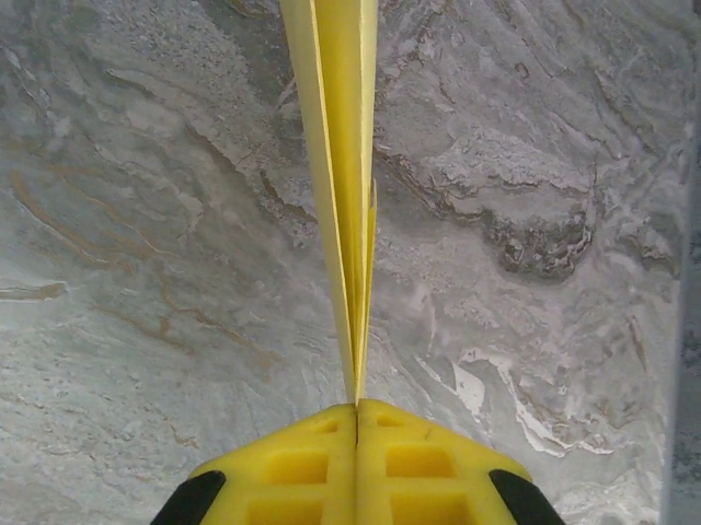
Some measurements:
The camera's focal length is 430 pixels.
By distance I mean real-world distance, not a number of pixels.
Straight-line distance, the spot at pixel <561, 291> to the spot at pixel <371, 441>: 11.4 inches.
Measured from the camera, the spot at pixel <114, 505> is 7.1 inches away.
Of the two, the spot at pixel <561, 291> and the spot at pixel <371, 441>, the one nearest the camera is the spot at pixel <371, 441>.
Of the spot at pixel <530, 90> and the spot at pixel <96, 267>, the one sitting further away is the spot at pixel <530, 90>.
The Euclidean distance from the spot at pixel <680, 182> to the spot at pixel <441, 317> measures 12.5 inches.
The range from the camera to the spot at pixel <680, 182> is 16.1 inches.
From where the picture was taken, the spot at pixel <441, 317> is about 10.5 inches away.
